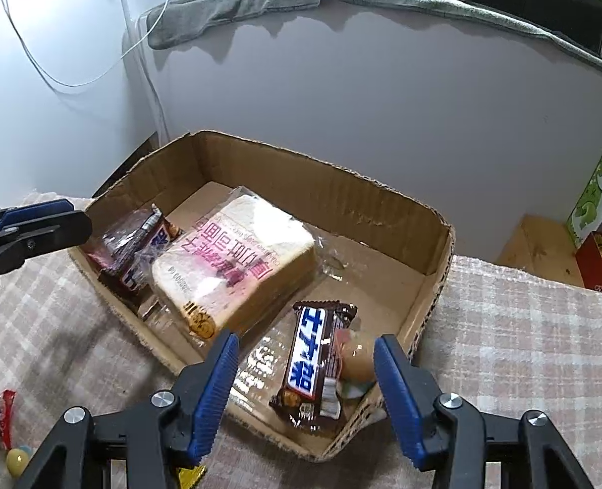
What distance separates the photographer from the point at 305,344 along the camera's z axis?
17.2 centimetres

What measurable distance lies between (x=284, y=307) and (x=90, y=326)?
6.69 inches

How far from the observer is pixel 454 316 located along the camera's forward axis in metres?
0.207

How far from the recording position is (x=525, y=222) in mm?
614

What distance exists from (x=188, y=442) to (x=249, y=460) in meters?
0.118

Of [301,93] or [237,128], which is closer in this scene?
[301,93]

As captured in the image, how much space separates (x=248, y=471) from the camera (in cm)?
14.6

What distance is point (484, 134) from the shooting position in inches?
20.79

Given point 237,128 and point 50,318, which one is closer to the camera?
point 50,318

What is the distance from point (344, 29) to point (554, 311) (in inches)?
21.19

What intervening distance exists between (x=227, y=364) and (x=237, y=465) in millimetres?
102

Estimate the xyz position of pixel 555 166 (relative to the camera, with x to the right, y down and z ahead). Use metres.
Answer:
(0.568, -0.184, 0.507)

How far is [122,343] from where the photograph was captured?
205mm

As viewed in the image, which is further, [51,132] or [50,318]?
[51,132]

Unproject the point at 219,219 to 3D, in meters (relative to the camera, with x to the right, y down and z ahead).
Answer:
(-0.059, -0.019, 0.220)

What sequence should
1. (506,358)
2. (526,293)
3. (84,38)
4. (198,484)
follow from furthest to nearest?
1. (84,38)
2. (526,293)
3. (506,358)
4. (198,484)

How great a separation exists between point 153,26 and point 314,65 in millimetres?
364

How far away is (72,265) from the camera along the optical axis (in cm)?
26.1

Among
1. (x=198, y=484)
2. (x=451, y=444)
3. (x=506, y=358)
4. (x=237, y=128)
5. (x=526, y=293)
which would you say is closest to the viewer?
(x=451, y=444)

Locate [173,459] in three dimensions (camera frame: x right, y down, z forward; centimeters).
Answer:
(-3.2, 5.3, 5.9)

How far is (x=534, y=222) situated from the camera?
1.997 ft

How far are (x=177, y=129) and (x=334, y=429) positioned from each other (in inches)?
30.31

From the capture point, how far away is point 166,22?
497 mm
